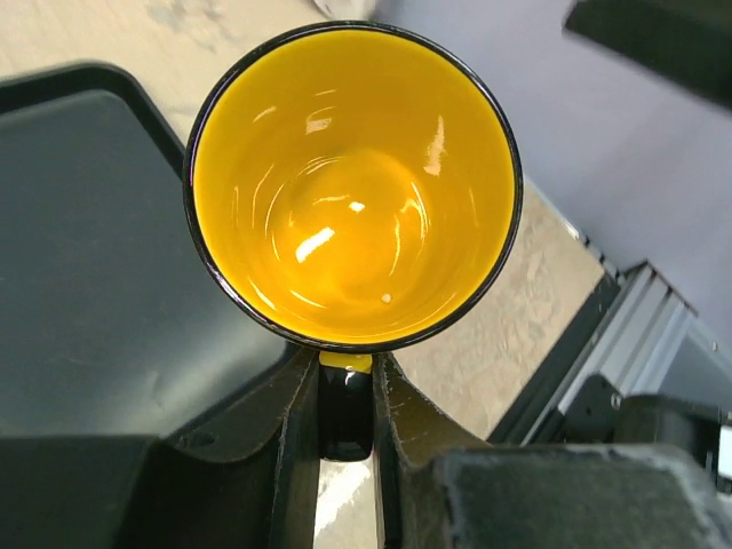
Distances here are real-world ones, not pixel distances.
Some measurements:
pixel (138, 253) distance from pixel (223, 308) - 3 inches
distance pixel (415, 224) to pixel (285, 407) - 4 inches
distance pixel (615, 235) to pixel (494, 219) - 22 inches
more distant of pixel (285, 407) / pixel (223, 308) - Pixel (223, 308)
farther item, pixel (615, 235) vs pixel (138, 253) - Pixel (615, 235)
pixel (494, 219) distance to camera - 5 inches
